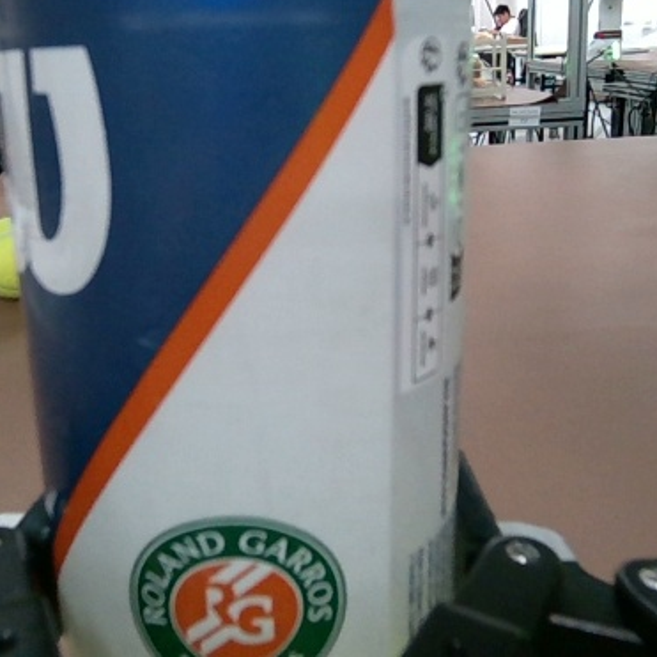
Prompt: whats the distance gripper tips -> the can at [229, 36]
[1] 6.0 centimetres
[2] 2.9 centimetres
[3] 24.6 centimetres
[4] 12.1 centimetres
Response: [4]

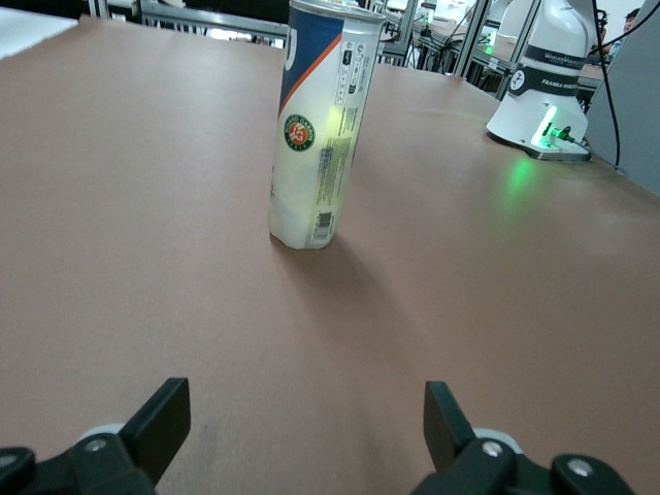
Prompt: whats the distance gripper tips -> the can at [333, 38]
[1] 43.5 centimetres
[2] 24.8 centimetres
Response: [2]

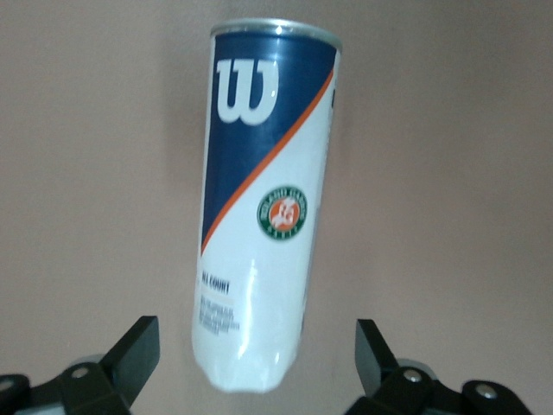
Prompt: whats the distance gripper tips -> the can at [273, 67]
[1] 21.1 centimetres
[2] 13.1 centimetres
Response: [2]

